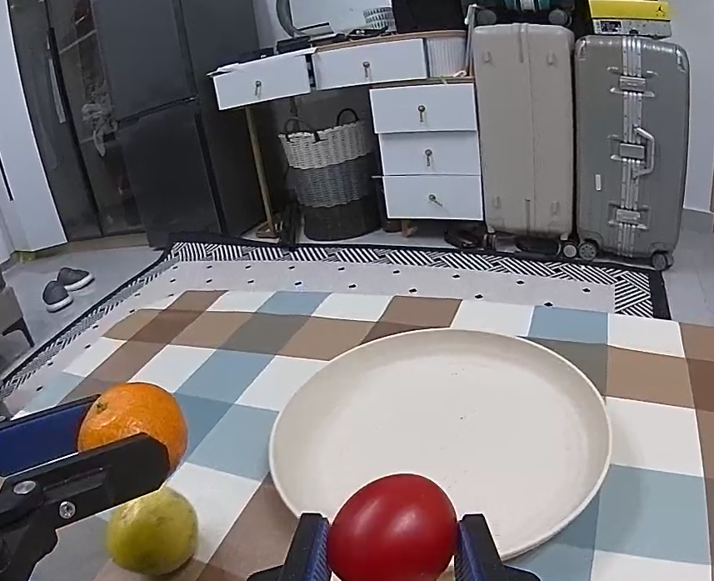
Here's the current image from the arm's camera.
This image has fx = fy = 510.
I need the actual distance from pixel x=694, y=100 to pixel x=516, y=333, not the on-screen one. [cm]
Approximately 181.3cm.

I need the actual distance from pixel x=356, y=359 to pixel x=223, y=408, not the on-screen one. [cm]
Approximately 10.9cm.

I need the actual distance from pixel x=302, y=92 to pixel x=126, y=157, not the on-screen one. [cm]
Approximately 99.7cm.

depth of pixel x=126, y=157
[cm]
Looks like 217.5cm.

